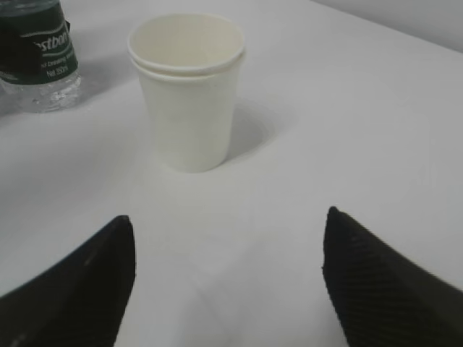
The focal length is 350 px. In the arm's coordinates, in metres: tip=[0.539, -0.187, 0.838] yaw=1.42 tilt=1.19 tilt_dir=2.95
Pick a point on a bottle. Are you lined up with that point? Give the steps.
Bottle: at (40, 51)
Going straight down, the gripper lands at: (212, 320)
Error right in the image ≈ -0.133 m
Error up in the image ≈ 0.180 m
Image right, in the arm's axes = (cos(yaw), sin(yaw)) = (cos(1.42), sin(1.42)) = (0.150, 0.989)
Image up, in the arm's axes = (-sin(yaw), cos(yaw)) = (-0.989, 0.150)
Move = error right * image right + error up * image up = -0.133 * (0.150, 0.989) + 0.180 * (-0.989, 0.150) = (-0.198, -0.105) m
New position = tip + move = (0.539, -0.187) + (-0.198, -0.105) = (0.341, -0.292) m
Distance to move = sqrt((-0.198)^2 + (-0.105)^2) = 0.224 m
Lined up (within 0.02 m)? 0.224 >= 0.02, so no
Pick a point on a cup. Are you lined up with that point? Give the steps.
Cup: at (186, 93)
Going straight down, the gripper lands at: (212, 320)
Error right in the image ≈ -0.021 m
Error up in the image ≈ 0.101 m
Image right, in the arm's axes = (cos(yaw), sin(yaw)) = (cos(1.42), sin(1.42)) = (0.150, 0.989)
Image up, in the arm's axes = (-sin(yaw), cos(yaw)) = (-0.989, 0.150)
Move = error right * image right + error up * image up = -0.021 * (0.150, 0.989) + 0.101 * (-0.989, 0.150) = (-0.103, -0.006) m
New position = tip + move = (0.539, -0.187) + (-0.103, -0.006) = (0.436, -0.193) m
Distance to move = sqrt((-0.103)^2 + (-0.006)^2) = 0.103 m
Lined up (within 0.02 m)? 0.103 >= 0.02, so no
